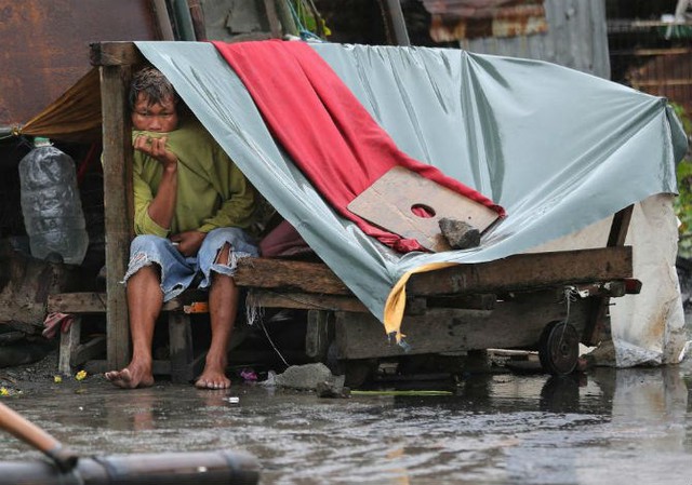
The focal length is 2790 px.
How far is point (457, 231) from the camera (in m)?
13.789
